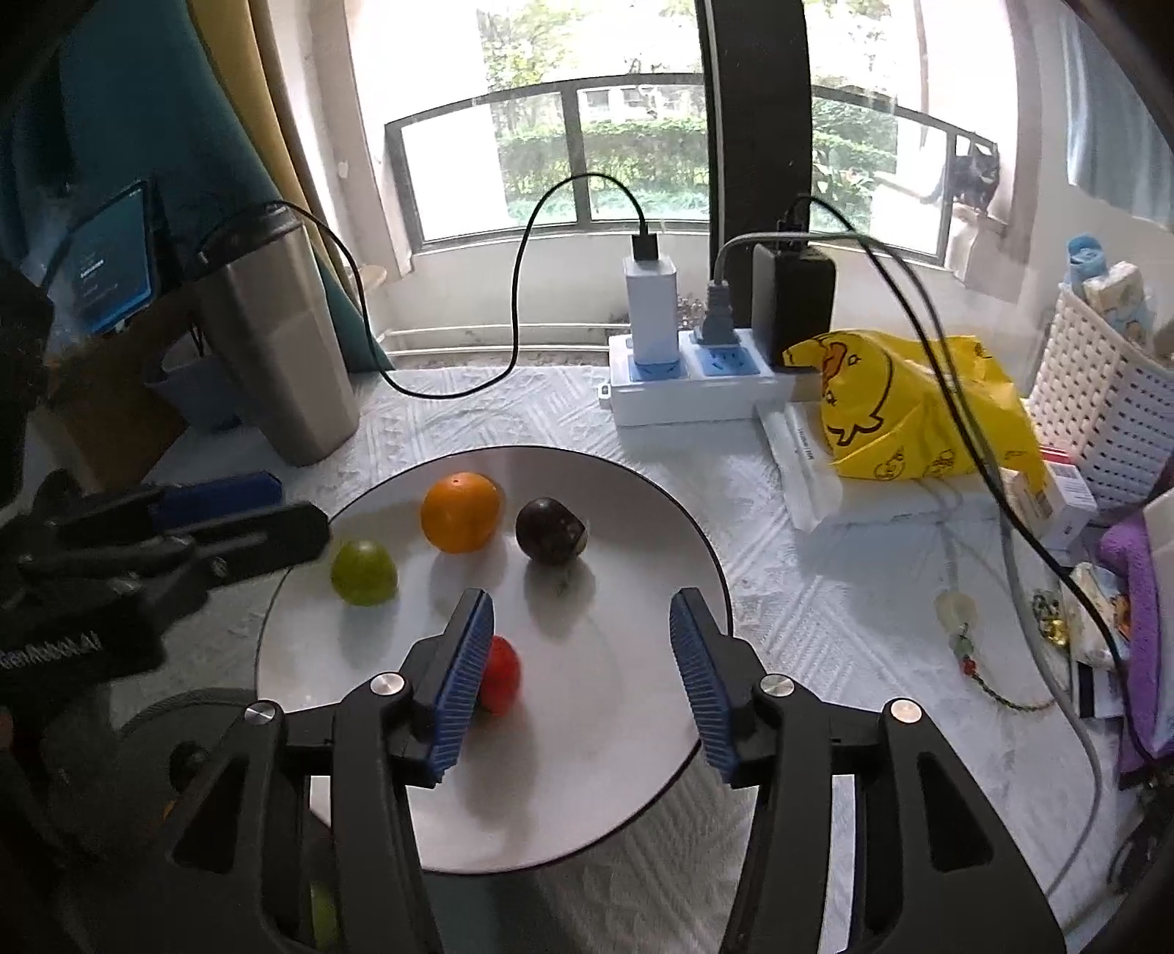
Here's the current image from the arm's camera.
Order the yellow duck bag and the steel tumbler by distance to the camera: which is closest?
=> yellow duck bag
How far is the green fruit at (x=365, y=573) located from the white plate at (x=624, y=734)? Report lengths in cm. Digits only.
=> 11.7
Which is closer to the camera if you compare the red fruit at (x=503, y=676) and the green fruit at (x=365, y=573)?
=> red fruit
Estimate the dark purple fruit at (x=549, y=530)'s real width, not how big it looks in the image. Report lengths in cm. Digits only.
=> 2.9
Between the dark purple fruit at (x=549, y=530) and the white plate, which is nearer the lens?
=> white plate
